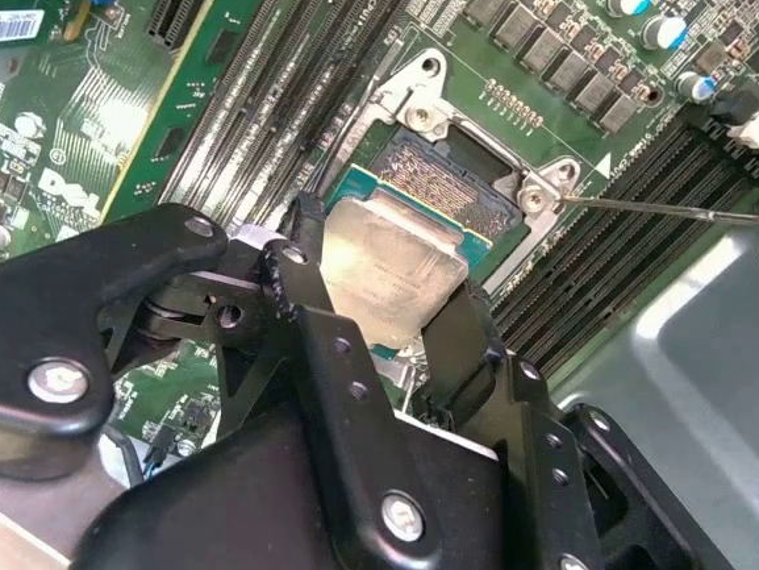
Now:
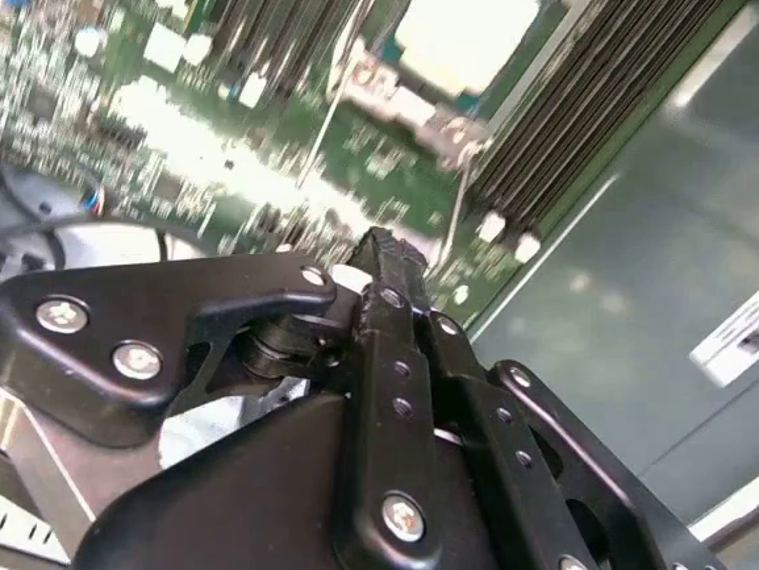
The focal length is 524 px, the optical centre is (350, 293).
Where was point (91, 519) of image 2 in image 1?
on the gripper
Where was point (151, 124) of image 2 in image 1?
hidden
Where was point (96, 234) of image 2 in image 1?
hidden
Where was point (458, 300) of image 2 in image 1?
hidden
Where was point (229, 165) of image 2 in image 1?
hidden
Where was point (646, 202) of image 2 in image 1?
hidden
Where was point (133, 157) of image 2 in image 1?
hidden
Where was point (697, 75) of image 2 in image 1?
[671, 300]
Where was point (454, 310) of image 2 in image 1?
hidden
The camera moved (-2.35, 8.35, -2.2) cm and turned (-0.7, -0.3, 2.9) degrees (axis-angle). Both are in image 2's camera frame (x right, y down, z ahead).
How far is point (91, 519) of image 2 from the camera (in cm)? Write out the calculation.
Match in image 1: it moves with the camera, so can't triangulate
Estimated depth ≈ 5.9 cm
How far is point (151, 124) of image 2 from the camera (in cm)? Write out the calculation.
Match in image 1: hidden, so can't triangulate
Estimated depth ≈ 21.8 cm
